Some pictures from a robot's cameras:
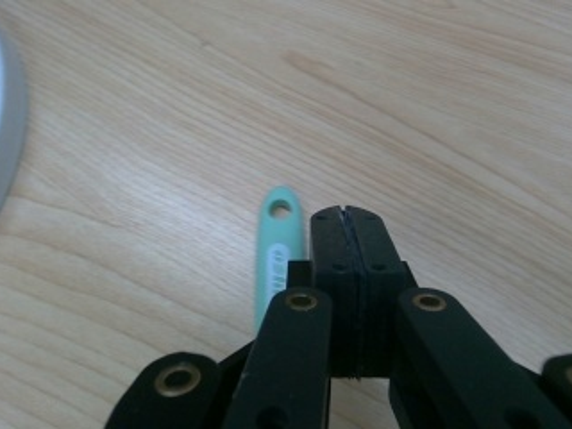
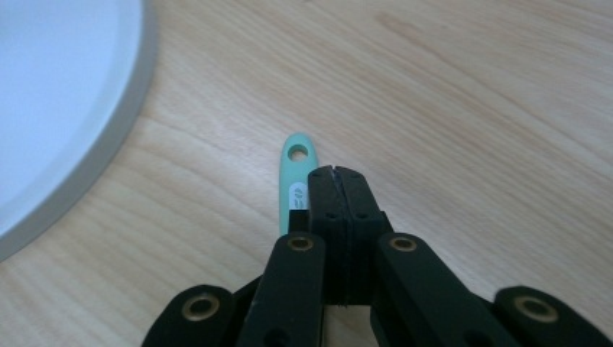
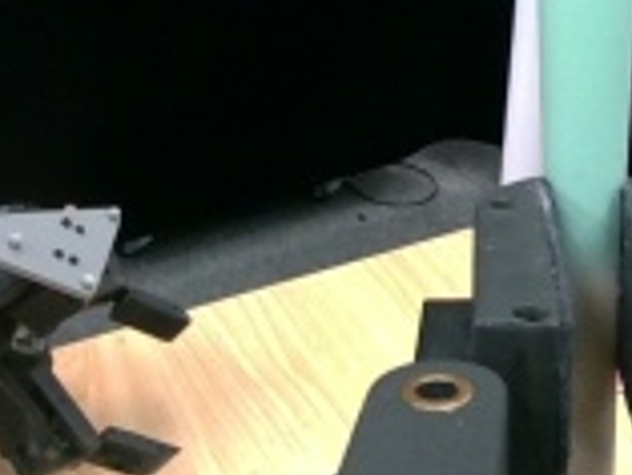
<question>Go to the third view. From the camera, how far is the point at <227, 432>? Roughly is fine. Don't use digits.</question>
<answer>twenty-two inches</answer>
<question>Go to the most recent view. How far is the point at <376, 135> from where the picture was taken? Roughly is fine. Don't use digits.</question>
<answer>seventy inches</answer>
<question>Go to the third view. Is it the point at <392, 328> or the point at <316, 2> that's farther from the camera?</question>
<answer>the point at <316, 2></answer>
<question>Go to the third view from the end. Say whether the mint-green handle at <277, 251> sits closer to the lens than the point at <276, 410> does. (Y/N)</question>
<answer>N</answer>
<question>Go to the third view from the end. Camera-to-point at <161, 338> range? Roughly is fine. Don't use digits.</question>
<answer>five inches</answer>
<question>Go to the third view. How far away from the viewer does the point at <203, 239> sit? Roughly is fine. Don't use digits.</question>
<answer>seventy-two inches</answer>
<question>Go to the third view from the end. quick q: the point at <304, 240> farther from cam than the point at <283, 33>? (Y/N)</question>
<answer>N</answer>
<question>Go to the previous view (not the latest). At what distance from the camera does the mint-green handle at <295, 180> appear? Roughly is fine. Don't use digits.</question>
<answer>four inches</answer>
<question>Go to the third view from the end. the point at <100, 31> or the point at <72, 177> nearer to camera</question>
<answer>the point at <72, 177></answer>
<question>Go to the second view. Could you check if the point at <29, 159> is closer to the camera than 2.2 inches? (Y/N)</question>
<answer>N</answer>
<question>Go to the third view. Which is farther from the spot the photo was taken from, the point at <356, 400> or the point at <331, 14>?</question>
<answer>the point at <331, 14></answer>
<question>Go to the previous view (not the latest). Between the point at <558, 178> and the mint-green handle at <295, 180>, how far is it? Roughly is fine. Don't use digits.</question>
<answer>four inches</answer>
